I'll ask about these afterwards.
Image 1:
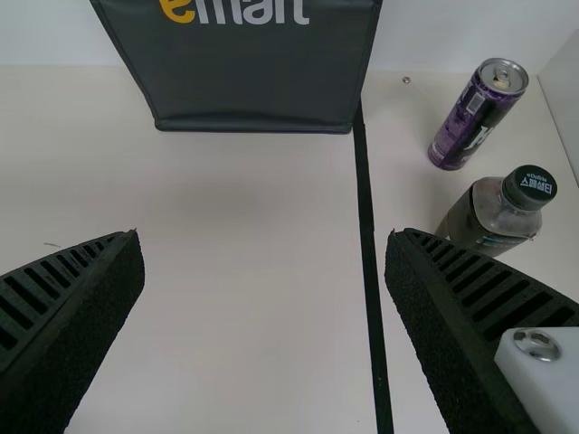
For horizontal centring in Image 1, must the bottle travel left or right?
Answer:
left
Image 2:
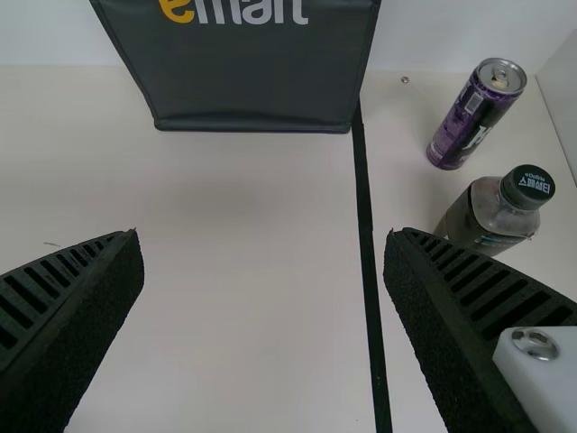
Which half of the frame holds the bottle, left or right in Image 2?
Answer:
right
